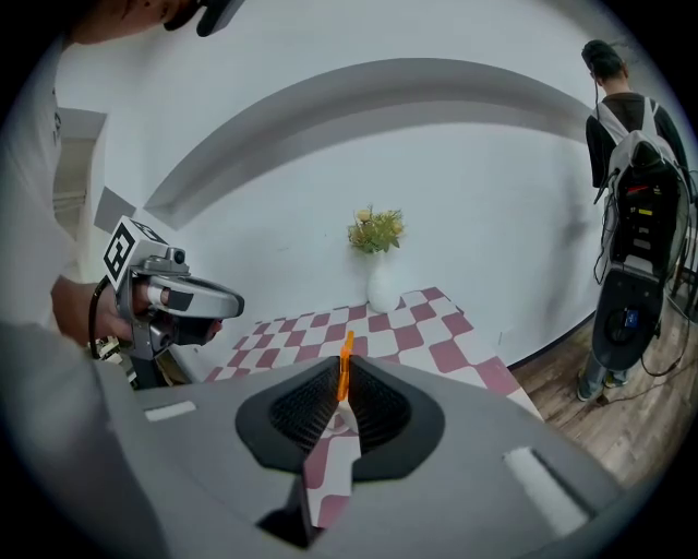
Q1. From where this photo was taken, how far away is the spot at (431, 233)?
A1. I'd estimate 53.1 centimetres.

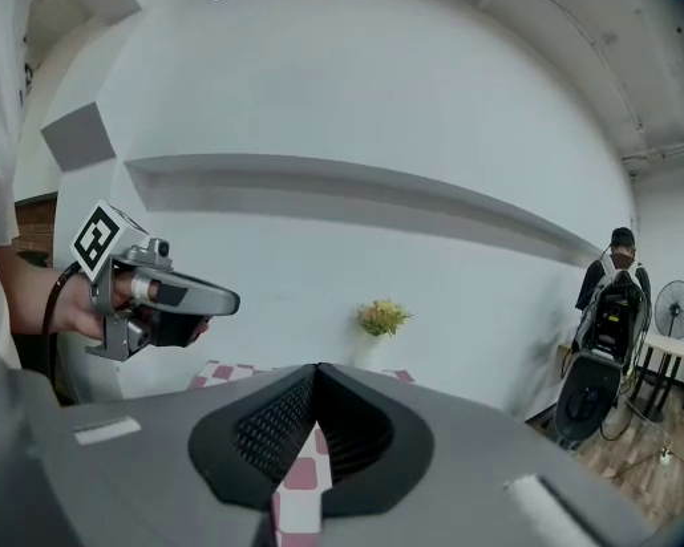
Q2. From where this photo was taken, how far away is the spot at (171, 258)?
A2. I'd estimate 61.9 centimetres.

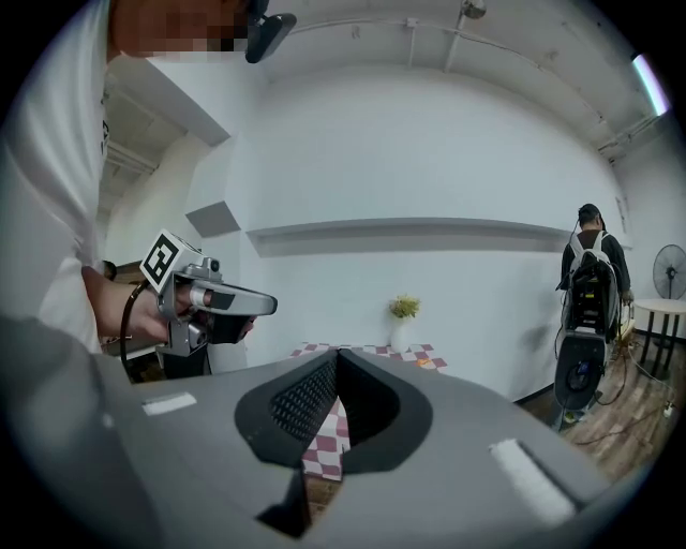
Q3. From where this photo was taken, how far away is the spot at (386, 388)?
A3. I'd estimate 6.0 centimetres.

